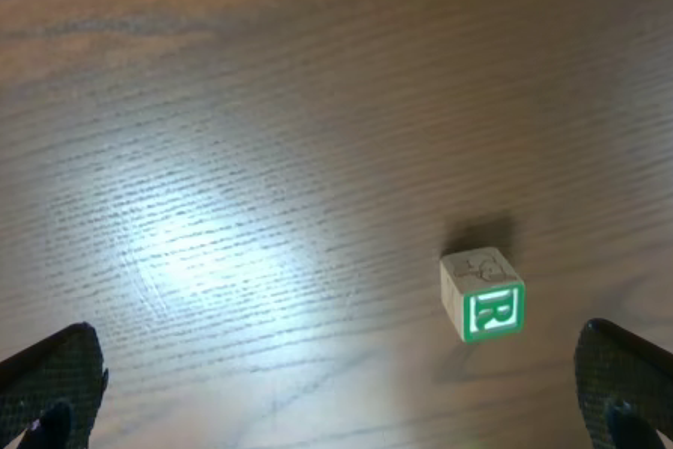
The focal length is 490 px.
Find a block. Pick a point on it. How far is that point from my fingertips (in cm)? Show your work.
Where the fingertips would meet: at (328, 359), depth ≈ 9.5 cm
Block: at (482, 287), depth ≈ 22.3 cm
Ahead = object depth − fingertip depth = 22.3 − 9.5 = 12.8 cm
Right of the fingertips ≈ 7.0 cm
Down from the fingertips ≈ 1.4 cm
Straight-line distance = √(ahead² + right² + down²) = √(12.8² + 7.0² + 1.4²) = 14.7 cm
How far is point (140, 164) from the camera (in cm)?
20.6
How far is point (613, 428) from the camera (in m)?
0.078
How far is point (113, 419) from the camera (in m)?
0.264
